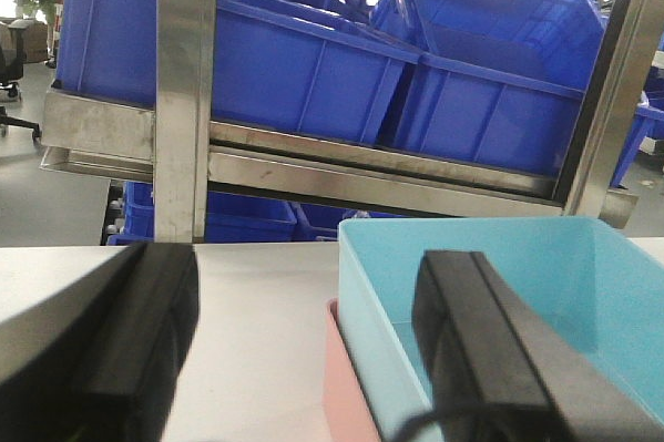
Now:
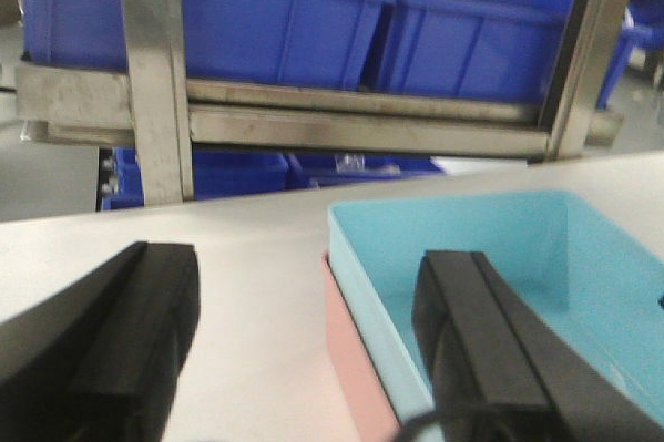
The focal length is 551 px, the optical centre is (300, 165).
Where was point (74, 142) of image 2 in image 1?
[92, 172]
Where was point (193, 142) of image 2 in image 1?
[210, 182]
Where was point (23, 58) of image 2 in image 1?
[54, 85]
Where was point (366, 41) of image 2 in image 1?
[386, 99]
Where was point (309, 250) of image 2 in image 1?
[313, 302]
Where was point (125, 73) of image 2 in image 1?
[151, 108]
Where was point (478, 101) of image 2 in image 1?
[493, 167]
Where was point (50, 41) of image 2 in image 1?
[82, 72]
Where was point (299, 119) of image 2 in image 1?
[316, 168]
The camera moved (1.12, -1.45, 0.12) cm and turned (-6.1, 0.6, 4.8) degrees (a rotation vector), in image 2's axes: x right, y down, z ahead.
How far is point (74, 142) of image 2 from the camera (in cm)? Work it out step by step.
Same point in image 1: (92, 172)
Lens distortion: small
With the camera's turn undone = (92, 172) rotated by (6.1, -0.6, -4.8) degrees = (84, 131)
Shift in y = 131 − 142 = -11 px
Pixels from centre = 131 − 165 = -34 px
Depth = (focal length × move down − pixels from centre × move ahead) ÷ shift = (551 × (-1.45) − (-34) × 0.12) ÷ (-11) = (-798.95 − (-4.08)) ÷ (-11) = -794.87 ÷ (-11) = 72.3 cm
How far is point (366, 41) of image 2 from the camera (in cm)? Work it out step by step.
Same point in image 1: (386, 99)
Lens distortion: small
With the camera's turn undone = (386, 99) rotated by (6.1, -0.6, -4.8) degrees = (373, 32)
Shift in y = 32 − 41 = -9 px, too small to triangulate
Depth ≈ 77.3 cm
